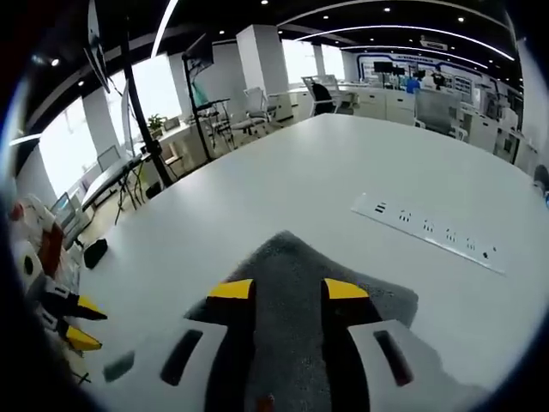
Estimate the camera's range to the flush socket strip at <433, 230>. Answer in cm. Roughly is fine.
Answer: 19
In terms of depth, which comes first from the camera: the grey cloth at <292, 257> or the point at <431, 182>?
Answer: grey cloth at <292, 257>
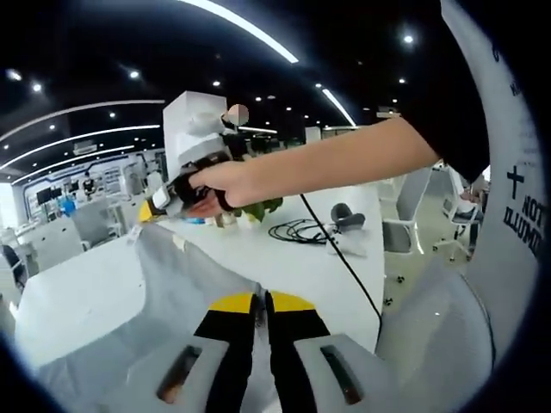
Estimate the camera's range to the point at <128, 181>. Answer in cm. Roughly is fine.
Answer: 261
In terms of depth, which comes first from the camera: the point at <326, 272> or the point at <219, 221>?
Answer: point at <326, 272>
